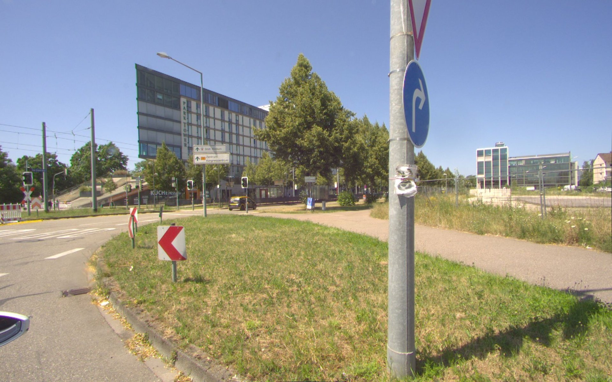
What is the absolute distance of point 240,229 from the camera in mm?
12725

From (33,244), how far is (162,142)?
68169 mm

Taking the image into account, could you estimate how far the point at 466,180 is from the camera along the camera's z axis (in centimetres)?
1251

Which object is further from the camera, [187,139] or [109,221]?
[187,139]

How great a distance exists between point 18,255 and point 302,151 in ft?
78.8

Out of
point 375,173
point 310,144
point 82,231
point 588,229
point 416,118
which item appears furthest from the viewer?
point 375,173

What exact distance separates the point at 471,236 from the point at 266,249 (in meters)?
6.65

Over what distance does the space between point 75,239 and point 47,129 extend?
91.9 feet

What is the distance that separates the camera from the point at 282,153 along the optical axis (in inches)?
1134

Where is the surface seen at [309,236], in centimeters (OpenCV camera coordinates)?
(12, 123, 1003)

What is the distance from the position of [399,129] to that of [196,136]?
8407 cm

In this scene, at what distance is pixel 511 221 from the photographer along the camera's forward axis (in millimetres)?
9680

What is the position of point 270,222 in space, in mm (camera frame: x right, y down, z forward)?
(-1939, 1292, 16688)

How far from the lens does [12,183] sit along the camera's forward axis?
69627mm

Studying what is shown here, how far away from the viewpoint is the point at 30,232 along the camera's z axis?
13.1 m

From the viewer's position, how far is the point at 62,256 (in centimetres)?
774

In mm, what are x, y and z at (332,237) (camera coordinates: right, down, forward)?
(833, 1228, 9788)

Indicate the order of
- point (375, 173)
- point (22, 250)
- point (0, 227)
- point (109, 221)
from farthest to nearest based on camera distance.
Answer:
point (375, 173), point (109, 221), point (0, 227), point (22, 250)

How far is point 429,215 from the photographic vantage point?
1338 cm

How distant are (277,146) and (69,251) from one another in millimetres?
26951

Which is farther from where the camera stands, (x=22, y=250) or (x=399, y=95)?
(x=22, y=250)

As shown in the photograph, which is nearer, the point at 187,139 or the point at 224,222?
the point at 224,222

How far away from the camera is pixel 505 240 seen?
9.07 metres
